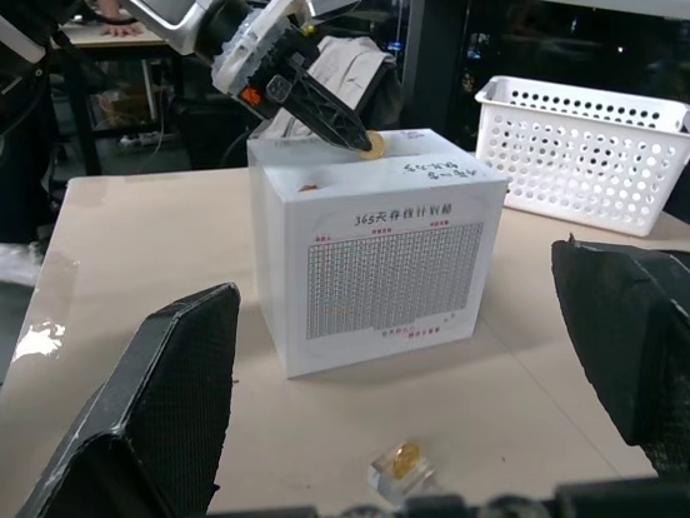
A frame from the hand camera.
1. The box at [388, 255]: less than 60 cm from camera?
Yes
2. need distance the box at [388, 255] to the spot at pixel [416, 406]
Roughly 12.0 cm
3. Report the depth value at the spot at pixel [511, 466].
Roughly 33.8 cm
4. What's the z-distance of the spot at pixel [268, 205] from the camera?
Roughly 34.7 cm
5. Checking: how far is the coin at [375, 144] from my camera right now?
Roughly 37.6 cm
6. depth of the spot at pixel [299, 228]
Roughly 31.7 cm
